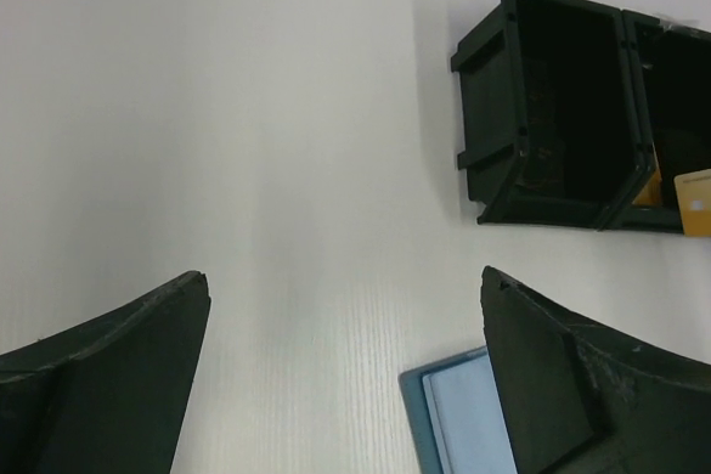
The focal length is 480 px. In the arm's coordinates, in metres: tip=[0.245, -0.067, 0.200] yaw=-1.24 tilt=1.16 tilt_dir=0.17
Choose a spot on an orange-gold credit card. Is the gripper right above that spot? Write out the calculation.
Orange-gold credit card: pixel (699, 190)
Where the gripper would land: (251, 316)
Gap right in the image ≈ 0.356 m
Gap up in the image ≈ 0.108 m
Image right, in the arm's axes = (cos(yaw), sin(yaw)) = (cos(-1.24), sin(-1.24)) = (0.325, -0.946)
Image up, in the arm's axes = (-sin(yaw), cos(yaw)) = (0.946, 0.325)
Move = gap right * image right + gap up * image up = 0.356 * (0.325, -0.946) + 0.108 * (0.946, 0.325) = (0.218, -0.302) m
Goal = tip + move = (0.245, -0.067) + (0.218, -0.302) = (0.463, -0.369) m
Distance to move = sqrt(0.218^2 + (-0.302)^2) = 0.372 m
Lined up (within 0.02 m)? 0.372 >= 0.02, so no
